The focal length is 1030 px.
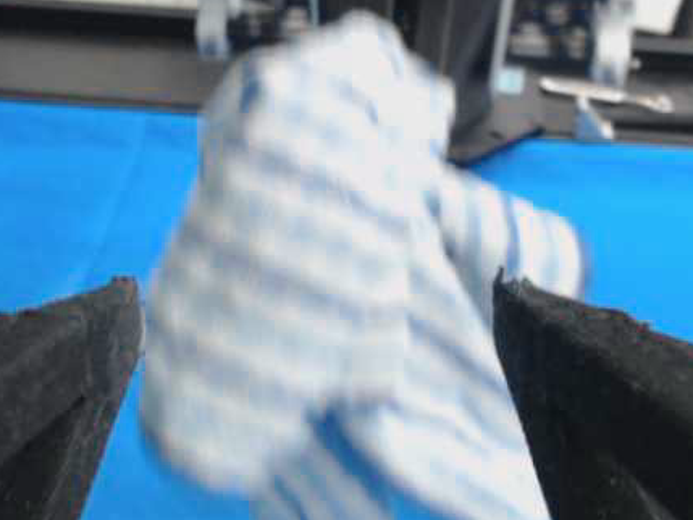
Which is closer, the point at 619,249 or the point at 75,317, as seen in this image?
the point at 75,317

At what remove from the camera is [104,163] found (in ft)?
2.385

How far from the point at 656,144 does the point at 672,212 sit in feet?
0.313

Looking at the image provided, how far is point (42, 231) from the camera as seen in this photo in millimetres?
657

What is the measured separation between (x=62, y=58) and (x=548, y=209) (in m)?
0.434

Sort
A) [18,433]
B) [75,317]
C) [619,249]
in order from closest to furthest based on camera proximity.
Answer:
[18,433], [75,317], [619,249]

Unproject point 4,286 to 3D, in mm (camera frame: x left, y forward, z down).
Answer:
(205, 609, 16)

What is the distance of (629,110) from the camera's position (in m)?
0.851

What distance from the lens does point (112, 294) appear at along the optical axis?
0.494 feet

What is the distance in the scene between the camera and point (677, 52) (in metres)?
0.917

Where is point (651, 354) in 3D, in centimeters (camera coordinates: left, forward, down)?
(-3.5, 12.1, 1.1)

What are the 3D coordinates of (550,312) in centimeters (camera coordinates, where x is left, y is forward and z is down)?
(-2.8, 14.1, 0.7)

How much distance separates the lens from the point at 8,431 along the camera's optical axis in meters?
0.112

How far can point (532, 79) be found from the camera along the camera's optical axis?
0.854m

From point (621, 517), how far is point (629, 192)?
634mm

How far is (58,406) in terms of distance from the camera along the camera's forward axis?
0.128m

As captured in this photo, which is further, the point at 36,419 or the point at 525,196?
the point at 525,196

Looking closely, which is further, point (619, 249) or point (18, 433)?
point (619, 249)

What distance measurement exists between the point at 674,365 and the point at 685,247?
0.602 m

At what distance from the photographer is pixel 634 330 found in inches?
5.22

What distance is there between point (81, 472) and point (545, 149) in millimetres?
677

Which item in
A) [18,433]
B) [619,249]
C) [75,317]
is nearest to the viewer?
[18,433]

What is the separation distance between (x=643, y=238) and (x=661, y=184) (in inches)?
2.88
